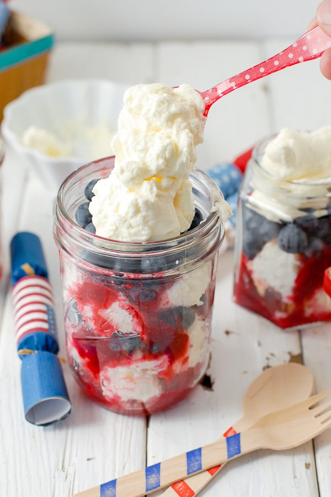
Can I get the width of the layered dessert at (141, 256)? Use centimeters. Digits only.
8.0

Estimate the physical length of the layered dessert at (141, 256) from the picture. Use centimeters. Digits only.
16.7

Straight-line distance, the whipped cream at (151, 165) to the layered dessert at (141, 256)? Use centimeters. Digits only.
4.5

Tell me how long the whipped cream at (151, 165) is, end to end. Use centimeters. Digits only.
7.7

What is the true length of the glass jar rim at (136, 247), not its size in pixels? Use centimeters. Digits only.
8.6

